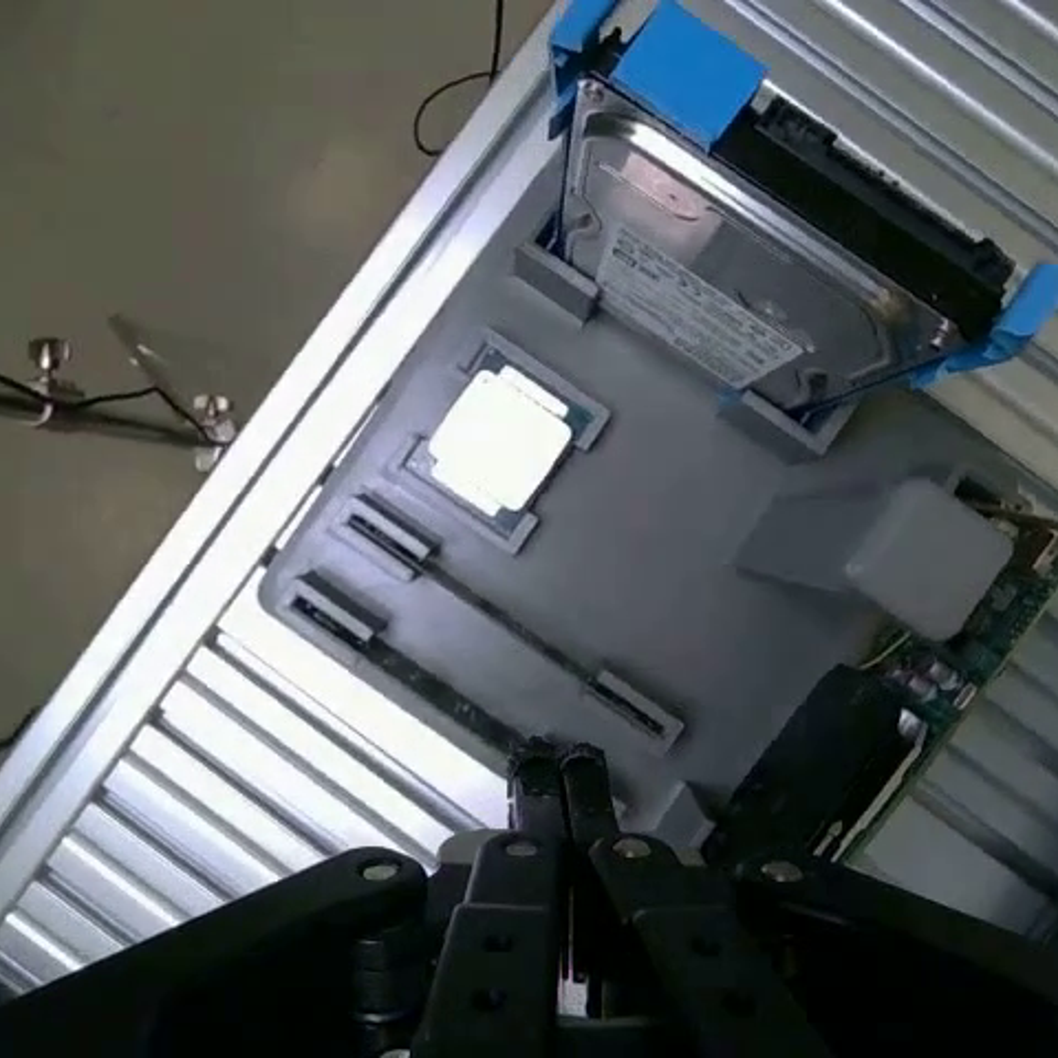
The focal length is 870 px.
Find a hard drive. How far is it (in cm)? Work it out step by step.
Location: (765, 254)
Endpoints: (573, 120), (922, 363)
Size in pixels = sqrt((922 - 573)**2 + (363 - 120)**2) = 425 px
Actual size ~ 9.8 cm
Depth = focal length * actual size / size in pixels = 870 * 9.8 / 425 = 20.1 cm
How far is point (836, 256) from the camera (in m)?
0.180
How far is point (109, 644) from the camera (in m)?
0.342
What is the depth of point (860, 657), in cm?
32.2
